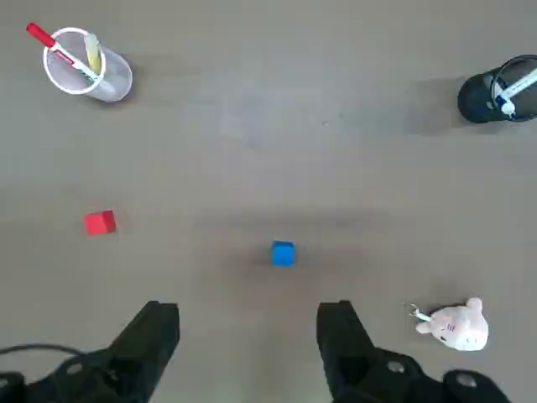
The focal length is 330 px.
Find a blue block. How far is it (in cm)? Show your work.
Position in the image: (283, 254)
Endpoints: (271, 253), (295, 253)
Apparent size = 295 - 271 = 24 px
True size ≈ 4.2 cm
Depth = focal length × true size / apparent size = 330 × 4.2 / 24 = 57.8 cm
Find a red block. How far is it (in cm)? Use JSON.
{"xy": [99, 222], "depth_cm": 56.0}
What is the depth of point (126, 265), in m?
0.608
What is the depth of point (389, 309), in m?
0.613
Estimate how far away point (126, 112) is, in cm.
56.5
